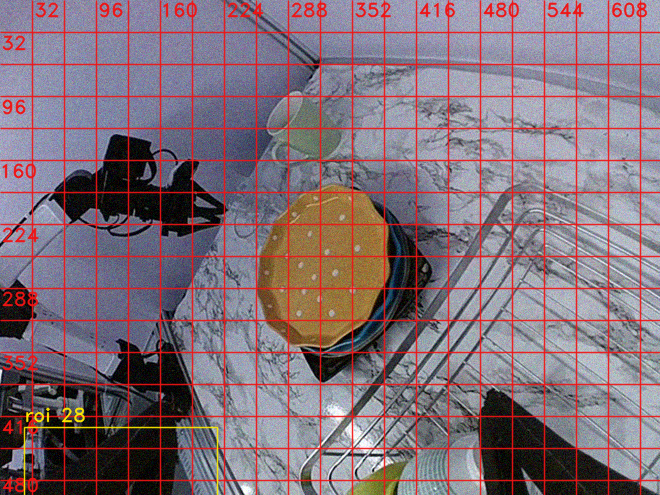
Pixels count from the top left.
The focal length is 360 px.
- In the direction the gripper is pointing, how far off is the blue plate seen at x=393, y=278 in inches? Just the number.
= 9.3
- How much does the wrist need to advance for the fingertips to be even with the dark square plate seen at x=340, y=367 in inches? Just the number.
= 8.7
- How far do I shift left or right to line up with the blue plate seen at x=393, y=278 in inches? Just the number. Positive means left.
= -2.7
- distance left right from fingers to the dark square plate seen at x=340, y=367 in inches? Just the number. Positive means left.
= -0.8
